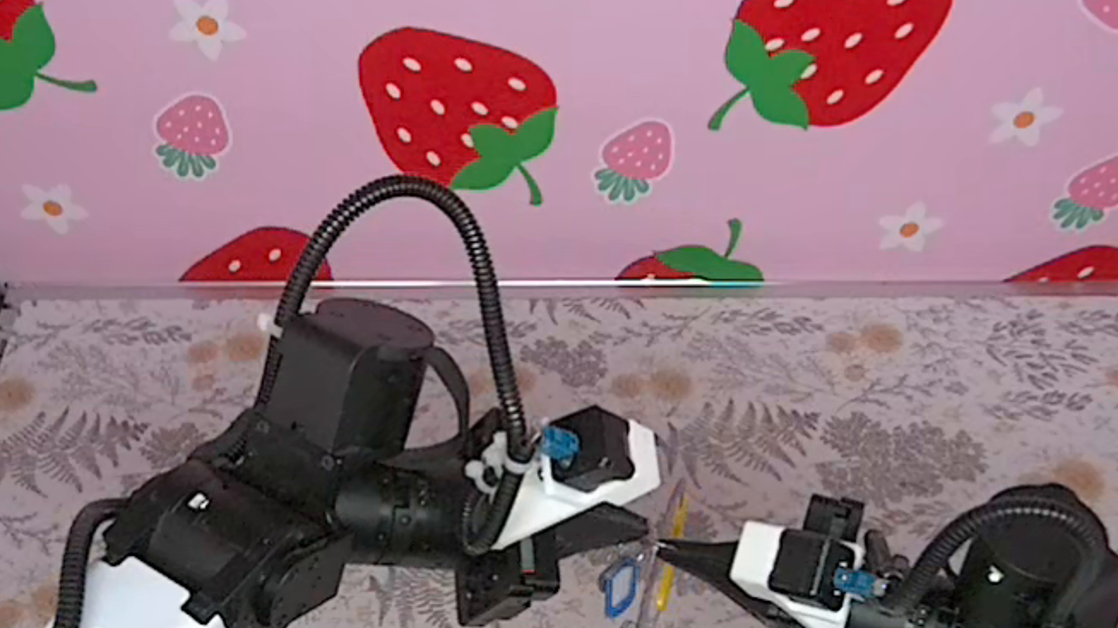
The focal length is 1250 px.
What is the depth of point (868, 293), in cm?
124.4
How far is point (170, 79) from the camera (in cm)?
108.8
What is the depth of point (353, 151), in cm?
115.2
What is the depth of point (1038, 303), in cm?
124.2
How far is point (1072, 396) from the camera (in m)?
1.161
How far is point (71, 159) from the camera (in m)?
1.147
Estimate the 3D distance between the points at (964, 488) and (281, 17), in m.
0.715
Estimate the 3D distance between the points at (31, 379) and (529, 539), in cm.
73.6
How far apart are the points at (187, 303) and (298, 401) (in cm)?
73.5
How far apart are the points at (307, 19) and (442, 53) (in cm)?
11.8
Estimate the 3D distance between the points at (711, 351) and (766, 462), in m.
0.137
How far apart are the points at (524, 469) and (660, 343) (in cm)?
66.0
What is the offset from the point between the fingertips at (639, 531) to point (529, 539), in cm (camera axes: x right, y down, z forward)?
-6.1, -0.3, -7.5
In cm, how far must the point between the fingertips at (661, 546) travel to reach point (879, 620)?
12.5
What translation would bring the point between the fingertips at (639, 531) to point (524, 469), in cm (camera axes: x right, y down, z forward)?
-6.4, -4.0, -12.4
